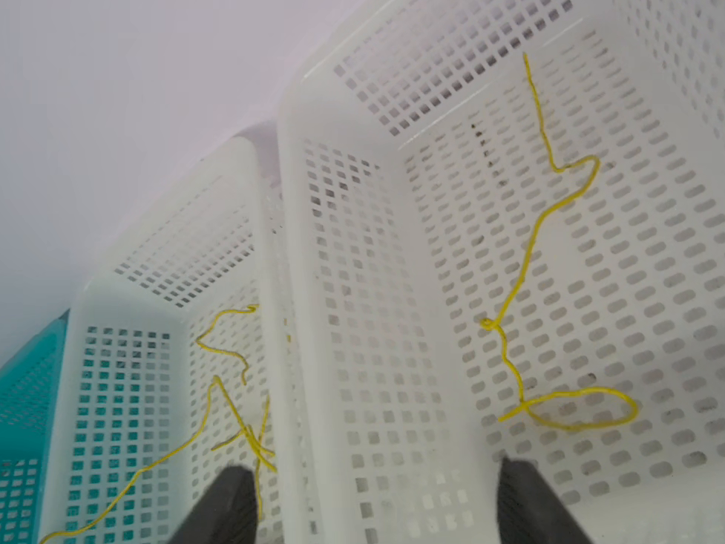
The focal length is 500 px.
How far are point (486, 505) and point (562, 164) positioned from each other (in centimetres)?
19.9

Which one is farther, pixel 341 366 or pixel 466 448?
pixel 466 448

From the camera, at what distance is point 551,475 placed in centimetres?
28.7

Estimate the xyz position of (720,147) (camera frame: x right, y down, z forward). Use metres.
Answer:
(0.191, -0.063, 0.257)

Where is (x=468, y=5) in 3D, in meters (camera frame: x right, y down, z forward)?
(0.075, -0.176, 0.330)

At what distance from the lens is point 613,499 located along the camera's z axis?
0.877 feet

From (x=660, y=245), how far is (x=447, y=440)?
160 mm

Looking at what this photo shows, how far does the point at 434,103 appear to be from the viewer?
38.5 cm

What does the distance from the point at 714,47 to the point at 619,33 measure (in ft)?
0.34

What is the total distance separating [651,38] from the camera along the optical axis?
28.0 cm

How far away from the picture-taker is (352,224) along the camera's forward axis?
350 millimetres

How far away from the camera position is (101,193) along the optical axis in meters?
0.43

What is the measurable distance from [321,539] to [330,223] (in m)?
0.17

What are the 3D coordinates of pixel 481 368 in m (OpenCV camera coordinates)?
(0.075, 0.055, 0.325)

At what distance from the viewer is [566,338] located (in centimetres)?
29.7

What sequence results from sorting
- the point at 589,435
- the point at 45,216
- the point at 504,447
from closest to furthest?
the point at 589,435 → the point at 504,447 → the point at 45,216

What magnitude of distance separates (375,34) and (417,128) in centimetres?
8.4

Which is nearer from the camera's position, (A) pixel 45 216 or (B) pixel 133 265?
(A) pixel 45 216

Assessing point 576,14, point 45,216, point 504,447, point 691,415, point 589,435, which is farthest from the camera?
point 45,216

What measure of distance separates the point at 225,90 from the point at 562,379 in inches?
11.82

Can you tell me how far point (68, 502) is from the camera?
42.3 centimetres

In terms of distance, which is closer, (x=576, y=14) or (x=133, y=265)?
(x=576, y=14)

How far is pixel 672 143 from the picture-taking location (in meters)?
0.28
